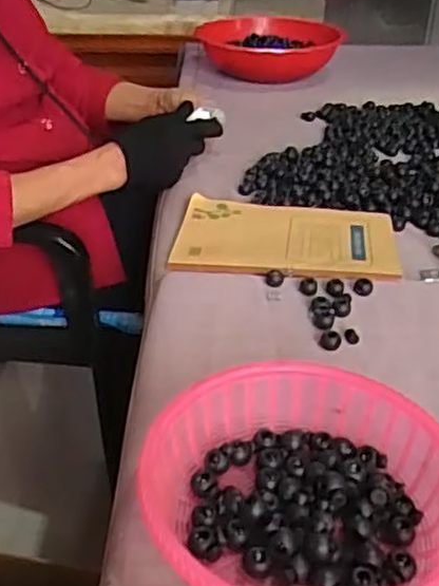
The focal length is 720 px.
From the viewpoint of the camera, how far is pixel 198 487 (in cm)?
42.0

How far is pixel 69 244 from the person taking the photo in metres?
0.793

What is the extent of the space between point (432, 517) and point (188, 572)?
0.154 metres

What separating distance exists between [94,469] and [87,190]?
2.646ft

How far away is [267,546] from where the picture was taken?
0.380 metres

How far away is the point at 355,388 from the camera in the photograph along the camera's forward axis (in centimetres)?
45.1

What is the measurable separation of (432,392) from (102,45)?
5.557ft

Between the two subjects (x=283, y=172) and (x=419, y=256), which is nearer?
(x=419, y=256)

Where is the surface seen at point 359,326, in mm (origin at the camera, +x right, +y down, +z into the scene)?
(109, 26, 571)

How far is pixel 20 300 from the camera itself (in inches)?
35.74

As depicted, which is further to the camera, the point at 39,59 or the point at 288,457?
the point at 39,59

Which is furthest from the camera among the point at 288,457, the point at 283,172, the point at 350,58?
the point at 350,58

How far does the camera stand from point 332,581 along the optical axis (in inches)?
14.60

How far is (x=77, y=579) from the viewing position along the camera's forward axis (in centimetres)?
77.8

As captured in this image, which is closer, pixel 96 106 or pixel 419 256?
pixel 419 256

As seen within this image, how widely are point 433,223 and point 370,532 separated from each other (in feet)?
1.451

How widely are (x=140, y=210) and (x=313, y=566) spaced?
1.931ft

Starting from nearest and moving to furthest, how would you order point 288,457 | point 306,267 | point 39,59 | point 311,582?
point 311,582 → point 288,457 → point 306,267 → point 39,59

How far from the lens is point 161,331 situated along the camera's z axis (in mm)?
584

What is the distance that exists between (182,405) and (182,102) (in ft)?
1.824

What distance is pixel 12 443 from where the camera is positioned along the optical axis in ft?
4.840

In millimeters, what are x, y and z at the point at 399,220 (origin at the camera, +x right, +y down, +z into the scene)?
(191, -78, 772)

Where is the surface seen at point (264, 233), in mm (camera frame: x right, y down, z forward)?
(45, -59, 718)
